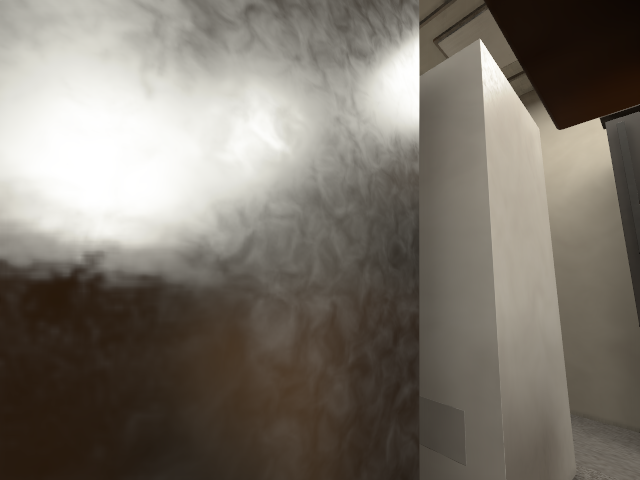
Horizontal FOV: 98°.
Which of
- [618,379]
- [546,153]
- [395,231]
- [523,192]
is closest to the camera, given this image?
[395,231]

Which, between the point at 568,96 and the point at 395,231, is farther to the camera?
the point at 395,231

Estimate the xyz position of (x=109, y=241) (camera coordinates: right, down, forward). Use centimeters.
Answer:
(-24.6, 0.2, 32.5)

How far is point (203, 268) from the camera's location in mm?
388

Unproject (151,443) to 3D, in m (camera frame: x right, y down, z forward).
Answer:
(-0.198, 0.239, 0.327)

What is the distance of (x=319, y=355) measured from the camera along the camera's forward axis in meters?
0.496

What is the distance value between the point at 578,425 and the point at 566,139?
99.46 inches

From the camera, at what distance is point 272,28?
519mm

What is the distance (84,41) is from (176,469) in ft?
1.737

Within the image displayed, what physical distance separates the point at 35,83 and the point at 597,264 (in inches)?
135.56

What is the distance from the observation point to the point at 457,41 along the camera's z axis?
2.539 m

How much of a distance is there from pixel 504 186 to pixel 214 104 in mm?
1291

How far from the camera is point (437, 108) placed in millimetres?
1391

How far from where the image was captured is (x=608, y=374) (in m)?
2.223

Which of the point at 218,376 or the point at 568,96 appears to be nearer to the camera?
the point at 568,96

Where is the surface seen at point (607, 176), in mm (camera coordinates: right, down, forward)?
(2547, -563, 2460)

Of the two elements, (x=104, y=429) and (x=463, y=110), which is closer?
(x=104, y=429)

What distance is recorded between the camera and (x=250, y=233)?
0.440m

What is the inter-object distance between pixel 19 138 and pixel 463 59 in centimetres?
163.4

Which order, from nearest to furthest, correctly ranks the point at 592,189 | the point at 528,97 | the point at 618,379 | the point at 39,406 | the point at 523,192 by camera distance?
1. the point at 39,406
2. the point at 523,192
3. the point at 618,379
4. the point at 592,189
5. the point at 528,97

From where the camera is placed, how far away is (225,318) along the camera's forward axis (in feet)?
1.308

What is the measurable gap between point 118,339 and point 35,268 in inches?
4.31

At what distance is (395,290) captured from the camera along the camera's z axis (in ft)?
2.162
